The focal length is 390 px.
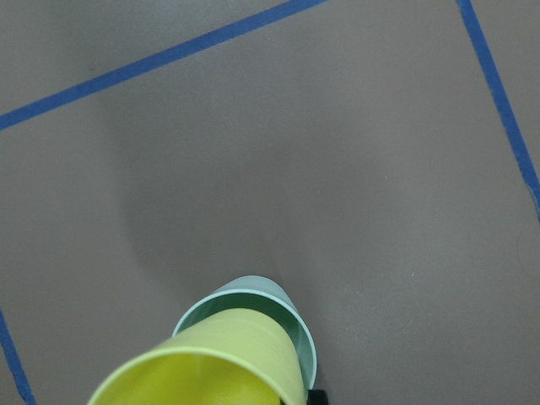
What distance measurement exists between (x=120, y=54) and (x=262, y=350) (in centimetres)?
24.1

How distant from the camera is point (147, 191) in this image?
287mm

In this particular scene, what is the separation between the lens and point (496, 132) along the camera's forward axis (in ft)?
0.926

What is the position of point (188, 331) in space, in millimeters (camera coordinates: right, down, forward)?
(-32, 52, 154)

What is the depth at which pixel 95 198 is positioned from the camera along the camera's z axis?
28.8cm

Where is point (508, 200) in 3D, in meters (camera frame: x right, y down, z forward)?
(0.174, 0.000, 0.283)

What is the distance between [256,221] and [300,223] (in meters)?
0.033

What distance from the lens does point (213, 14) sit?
0.284 metres

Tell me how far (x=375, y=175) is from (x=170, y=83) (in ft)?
0.542

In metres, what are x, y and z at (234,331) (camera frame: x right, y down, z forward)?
(-0.014, 0.051, 0.152)

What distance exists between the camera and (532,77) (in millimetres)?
281

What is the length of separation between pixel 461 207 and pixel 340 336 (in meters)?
0.129

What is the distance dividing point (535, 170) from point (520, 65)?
0.252 feet

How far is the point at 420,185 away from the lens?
0.932 feet

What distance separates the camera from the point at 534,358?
284 mm

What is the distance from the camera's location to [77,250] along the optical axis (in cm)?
28.9

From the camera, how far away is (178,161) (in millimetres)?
286

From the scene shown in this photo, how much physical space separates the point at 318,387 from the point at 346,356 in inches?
1.22
